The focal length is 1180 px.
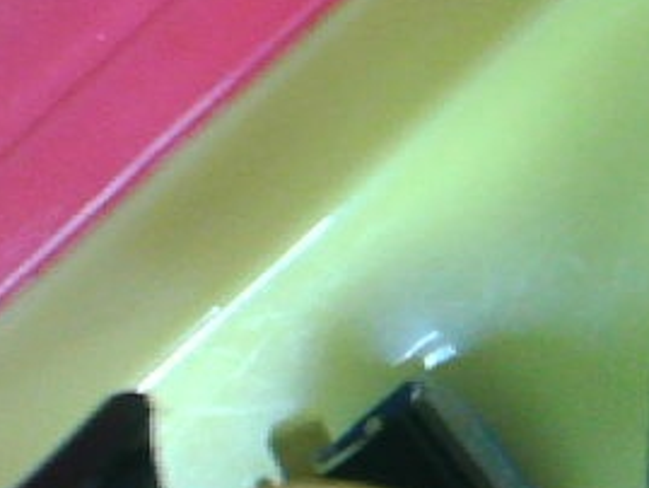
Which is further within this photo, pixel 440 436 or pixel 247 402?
pixel 247 402

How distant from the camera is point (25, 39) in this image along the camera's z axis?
0.178 metres

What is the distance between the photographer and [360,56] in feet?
0.481

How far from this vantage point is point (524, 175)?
15.7cm

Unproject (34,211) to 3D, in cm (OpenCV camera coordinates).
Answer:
(-3.4, -0.4, 14.3)

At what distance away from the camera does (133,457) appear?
101mm

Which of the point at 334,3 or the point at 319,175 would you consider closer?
the point at 334,3

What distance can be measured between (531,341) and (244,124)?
0.156 feet

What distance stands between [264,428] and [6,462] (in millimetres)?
36

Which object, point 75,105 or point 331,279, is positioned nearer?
point 75,105

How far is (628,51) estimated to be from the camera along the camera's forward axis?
0.154 metres

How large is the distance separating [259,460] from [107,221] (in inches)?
1.60

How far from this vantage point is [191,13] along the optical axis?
0.139m

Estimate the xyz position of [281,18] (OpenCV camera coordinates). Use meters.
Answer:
(-0.005, -0.026, 0.137)

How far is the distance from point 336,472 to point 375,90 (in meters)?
0.048

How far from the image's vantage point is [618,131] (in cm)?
15.5

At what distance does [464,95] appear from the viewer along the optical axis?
0.522 feet

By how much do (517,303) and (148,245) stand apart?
4.9cm

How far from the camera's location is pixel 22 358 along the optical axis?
0.509ft

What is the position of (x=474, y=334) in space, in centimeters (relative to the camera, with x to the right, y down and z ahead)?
(2.0, 1.2, 15.8)
